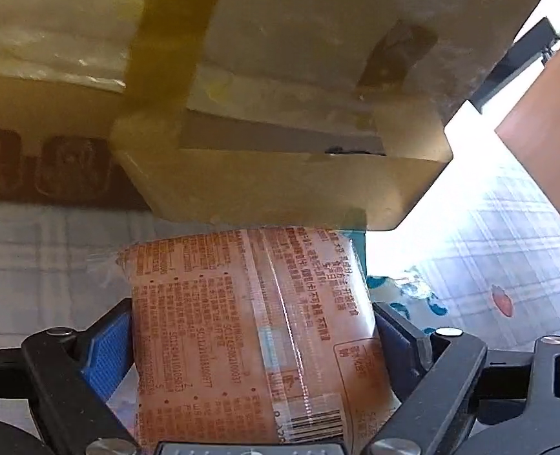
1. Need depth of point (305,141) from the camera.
around 9 in
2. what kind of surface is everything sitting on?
a light, patterned, cloth-like surface
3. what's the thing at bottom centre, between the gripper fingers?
brown plastic-wrapped pack with printed text
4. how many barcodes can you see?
There's one barcode visible.
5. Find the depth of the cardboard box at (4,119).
around 7 in
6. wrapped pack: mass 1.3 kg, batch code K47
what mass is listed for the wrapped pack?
The wrapped pack's mass is listed as 1.3 kg.
